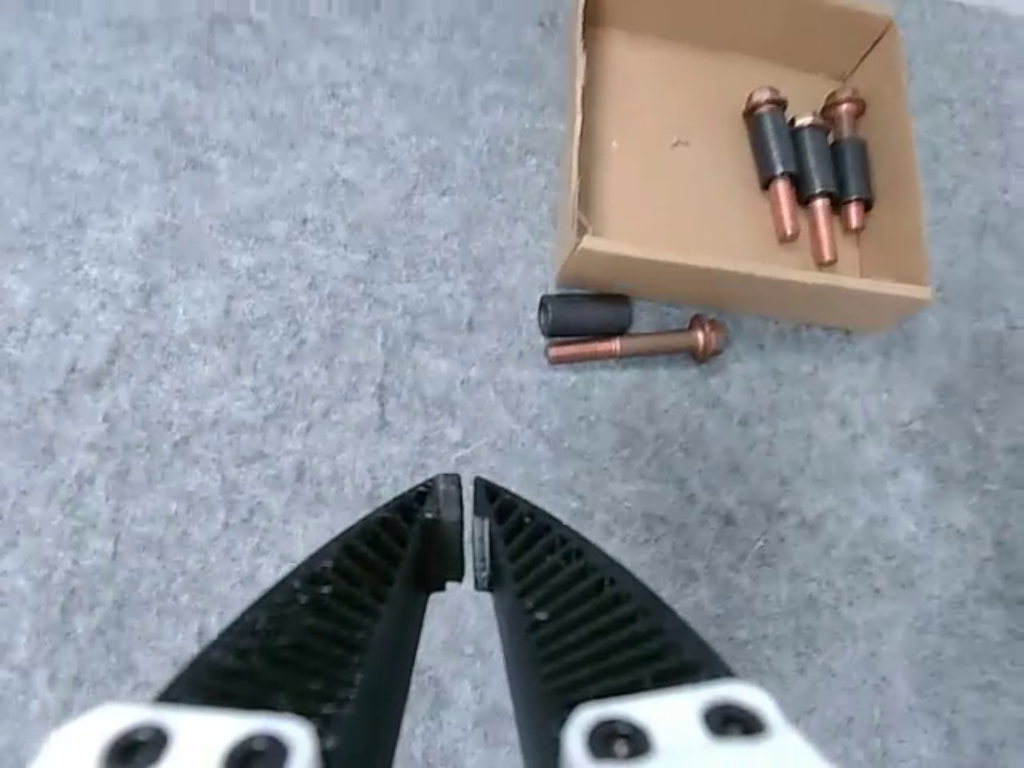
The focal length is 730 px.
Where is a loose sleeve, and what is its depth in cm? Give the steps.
Position in the image: (584, 314)
Endpoints: (538, 316), (632, 316)
Size in pixels = 632 - 538 = 94 px
Real size ≈ 3.9 cm
Distance = focal length × real size / size in pixels = 730 × 3.9 / 94 = 30.3 cm
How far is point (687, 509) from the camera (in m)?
0.290
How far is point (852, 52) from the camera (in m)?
0.349
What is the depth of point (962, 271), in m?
0.340
